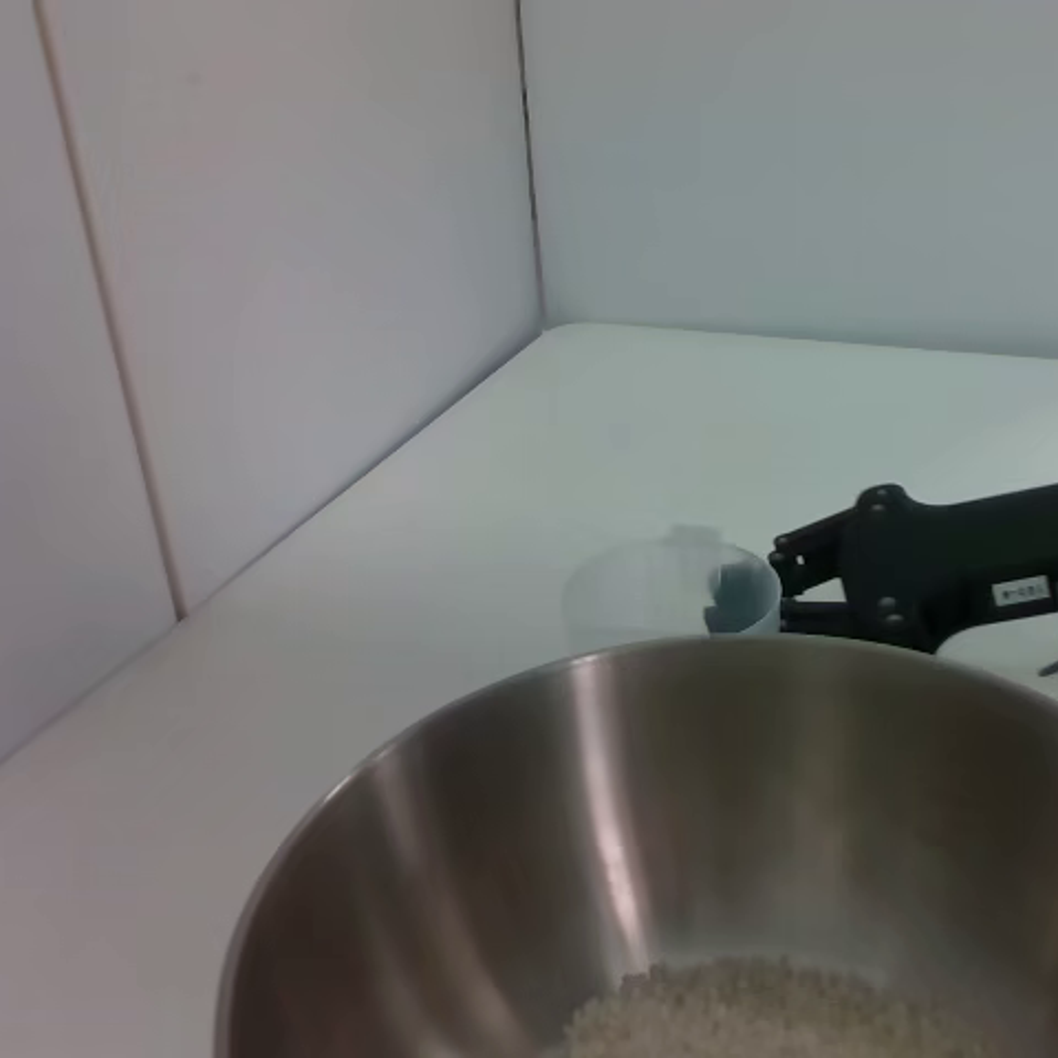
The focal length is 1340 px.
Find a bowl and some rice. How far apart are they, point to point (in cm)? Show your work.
Bowl: at (909, 821), depth ≈ 39.2 cm
Rice: at (728, 1008), depth ≈ 37.9 cm
Offset in the image plane ≈ 7.3 cm
Depth offset = 39.2 − 37.9 = 1.3 cm
Distance = √(offset in the image plane² + depth offset²) = √(7.3² + 1.3²) = 7.4 cm
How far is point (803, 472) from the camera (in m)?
0.69
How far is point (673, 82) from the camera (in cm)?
81.0
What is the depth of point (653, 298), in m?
0.89
